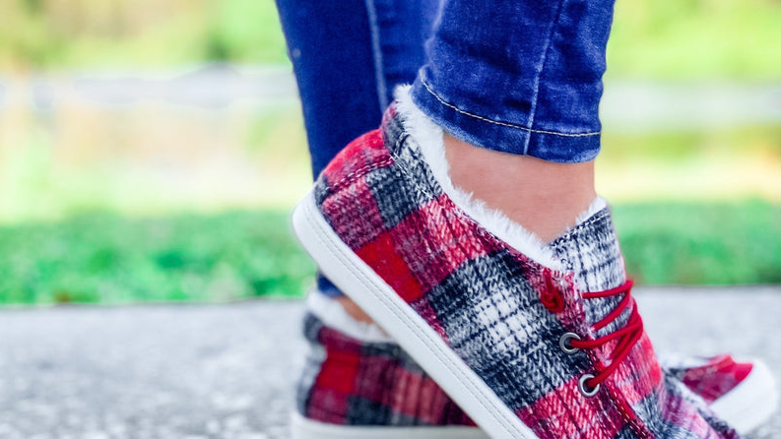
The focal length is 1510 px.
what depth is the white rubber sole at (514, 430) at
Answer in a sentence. The white rubber sole at (514, 430) appears at a camera distance of 66 centimetres.
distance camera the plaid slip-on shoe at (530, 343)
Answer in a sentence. The range from the camera to the plaid slip-on shoe at (530, 343) is 66 centimetres.
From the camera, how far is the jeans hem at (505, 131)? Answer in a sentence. The jeans hem at (505, 131) appears at a camera distance of 64 centimetres.
